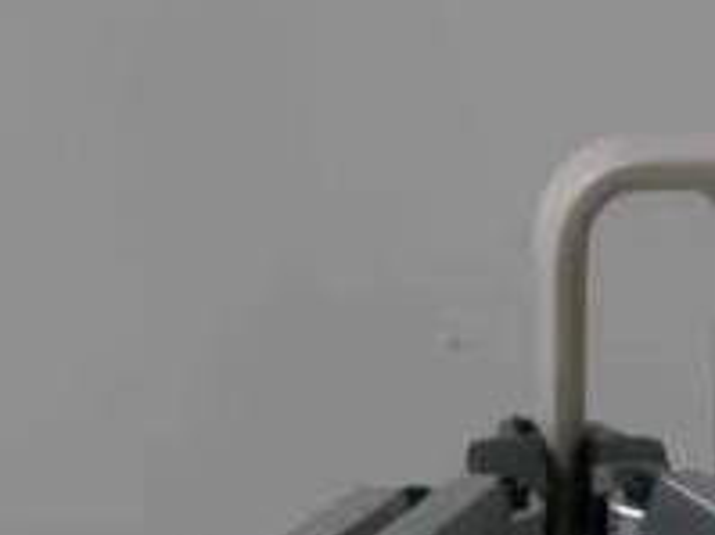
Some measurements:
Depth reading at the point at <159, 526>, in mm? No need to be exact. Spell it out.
five hundred seventy-six millimetres
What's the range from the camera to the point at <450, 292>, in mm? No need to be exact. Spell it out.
five hundred forty millimetres
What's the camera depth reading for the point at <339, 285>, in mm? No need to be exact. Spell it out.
five hundred forty-five millimetres
